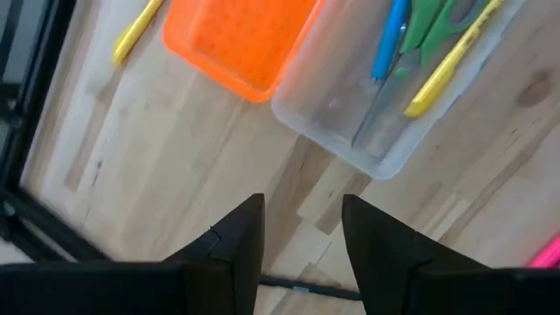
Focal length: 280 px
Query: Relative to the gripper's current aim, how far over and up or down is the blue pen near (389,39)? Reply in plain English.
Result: The gripper is lined up with the blue pen near (389,39) once it moves 8.7 cm to the right and 7.1 cm up.
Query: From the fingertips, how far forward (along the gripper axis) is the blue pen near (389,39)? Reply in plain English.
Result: Only counting the approach direction, the blue pen near (389,39) is forward of the fingertip plane by 18.2 cm.
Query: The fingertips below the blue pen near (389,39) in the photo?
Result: Yes.
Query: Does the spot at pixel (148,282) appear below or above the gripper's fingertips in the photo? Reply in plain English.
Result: The spot at pixel (148,282) appears below the gripper's fingertips in the photo.
